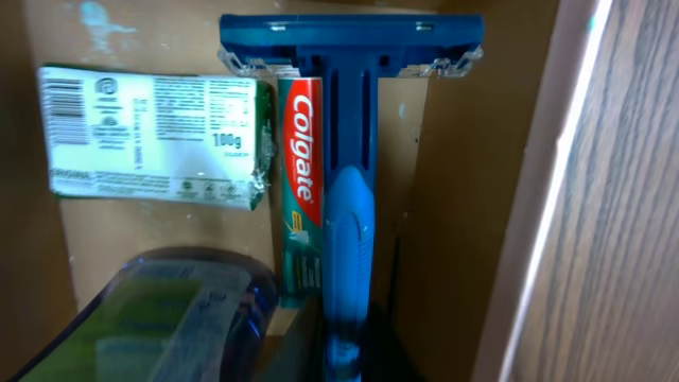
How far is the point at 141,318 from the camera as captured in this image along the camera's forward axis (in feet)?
0.419

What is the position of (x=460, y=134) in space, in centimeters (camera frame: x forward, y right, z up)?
(12.5, 4.4, 2.1)

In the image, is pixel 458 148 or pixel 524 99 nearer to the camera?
pixel 524 99

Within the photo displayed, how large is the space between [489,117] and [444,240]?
52mm

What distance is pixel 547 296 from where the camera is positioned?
0.690 feet

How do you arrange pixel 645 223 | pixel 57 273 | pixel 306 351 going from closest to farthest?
pixel 306 351 → pixel 57 273 → pixel 645 223

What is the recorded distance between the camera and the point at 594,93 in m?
0.174

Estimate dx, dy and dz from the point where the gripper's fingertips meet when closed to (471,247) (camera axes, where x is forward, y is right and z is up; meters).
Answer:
(0.015, 0.043, 0.016)

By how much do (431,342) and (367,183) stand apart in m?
0.096

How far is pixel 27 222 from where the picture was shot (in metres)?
0.148

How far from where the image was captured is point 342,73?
7.0cm

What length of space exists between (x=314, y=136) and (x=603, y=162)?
159 mm

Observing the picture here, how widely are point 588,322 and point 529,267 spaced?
0.611 feet

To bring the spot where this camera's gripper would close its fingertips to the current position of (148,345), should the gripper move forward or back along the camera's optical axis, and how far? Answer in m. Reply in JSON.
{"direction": "forward", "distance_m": 0.021}

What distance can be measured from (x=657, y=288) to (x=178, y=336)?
27.1 centimetres

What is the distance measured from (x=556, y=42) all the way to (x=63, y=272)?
0.226 m

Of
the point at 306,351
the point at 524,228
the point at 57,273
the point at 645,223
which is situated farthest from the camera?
the point at 645,223

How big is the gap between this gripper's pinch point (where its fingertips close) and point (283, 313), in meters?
0.115

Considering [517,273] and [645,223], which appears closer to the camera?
[517,273]

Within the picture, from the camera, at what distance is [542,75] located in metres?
0.079

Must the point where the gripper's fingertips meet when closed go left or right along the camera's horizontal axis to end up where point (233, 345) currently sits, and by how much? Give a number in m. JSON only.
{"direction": "left", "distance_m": 0.039}

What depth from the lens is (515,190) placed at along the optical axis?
8.8cm

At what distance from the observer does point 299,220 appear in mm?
166

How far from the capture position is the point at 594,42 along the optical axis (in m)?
0.068

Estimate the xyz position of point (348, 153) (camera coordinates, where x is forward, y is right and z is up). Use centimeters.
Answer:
(7.2, 0.2, 0.8)

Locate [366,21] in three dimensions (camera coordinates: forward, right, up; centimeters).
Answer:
(6.8, 0.5, 3.4)

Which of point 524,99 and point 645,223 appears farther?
point 645,223
